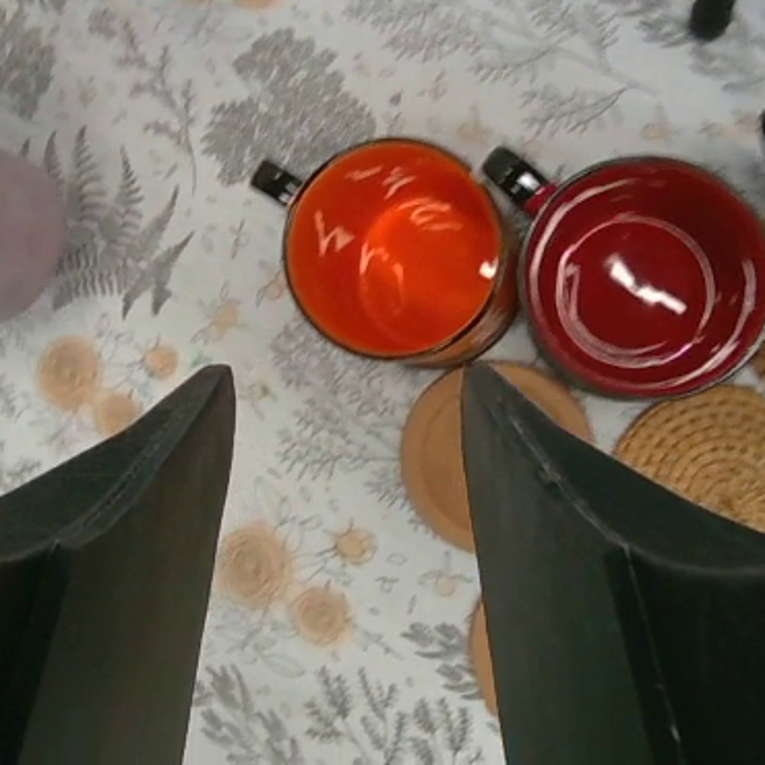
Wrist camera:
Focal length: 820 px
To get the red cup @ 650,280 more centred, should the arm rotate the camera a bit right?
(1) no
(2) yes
2
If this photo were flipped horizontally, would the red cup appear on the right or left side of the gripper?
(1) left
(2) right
1
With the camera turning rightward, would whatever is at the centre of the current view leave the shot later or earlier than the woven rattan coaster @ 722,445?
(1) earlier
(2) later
1
